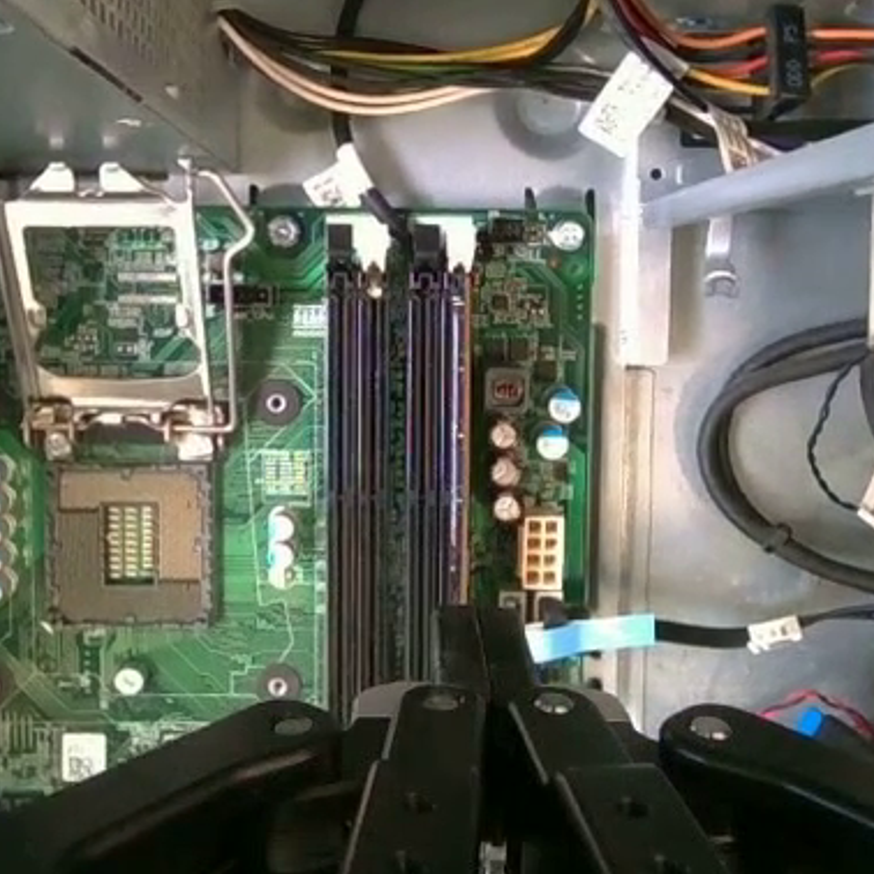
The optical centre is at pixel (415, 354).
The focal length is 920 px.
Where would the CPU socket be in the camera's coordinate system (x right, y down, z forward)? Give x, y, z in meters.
(-0.075, 0.048, 0.236)
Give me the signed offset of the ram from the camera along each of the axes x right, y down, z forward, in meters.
(0.009, 0.025, 0.213)
